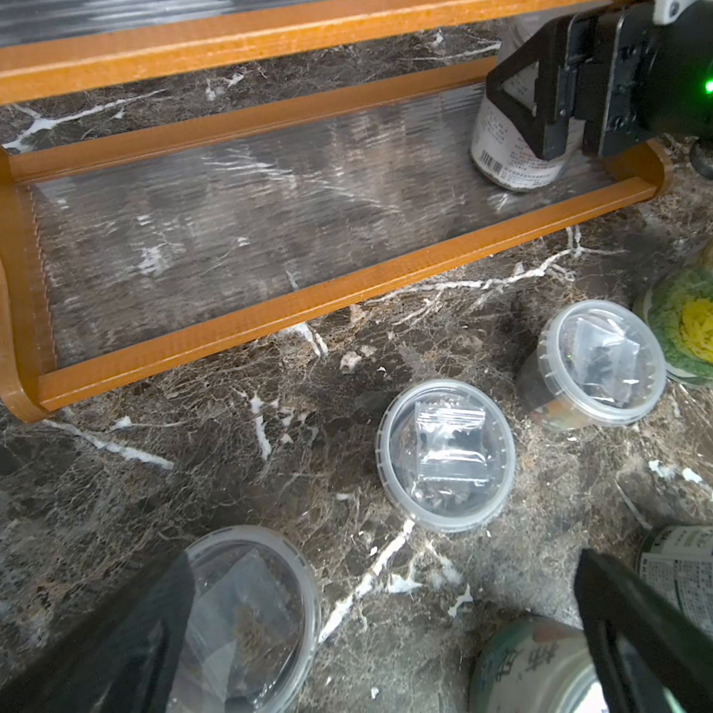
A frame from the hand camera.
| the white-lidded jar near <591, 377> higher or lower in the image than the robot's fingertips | higher |
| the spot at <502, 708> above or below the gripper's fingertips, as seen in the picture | below |
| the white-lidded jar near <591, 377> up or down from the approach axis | down |
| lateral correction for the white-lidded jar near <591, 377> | right |
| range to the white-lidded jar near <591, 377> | 22 cm |
